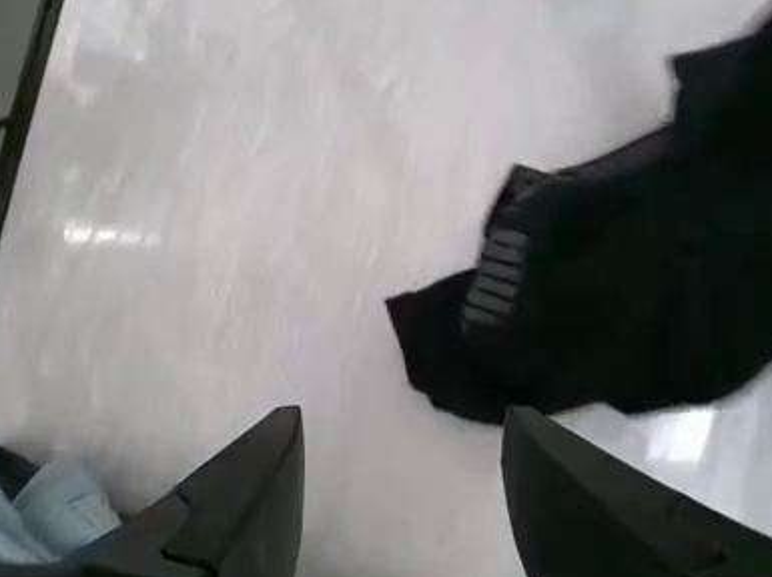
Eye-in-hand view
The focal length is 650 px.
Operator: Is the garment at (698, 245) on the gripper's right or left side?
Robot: right
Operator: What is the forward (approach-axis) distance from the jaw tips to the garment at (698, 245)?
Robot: 7.8 inches
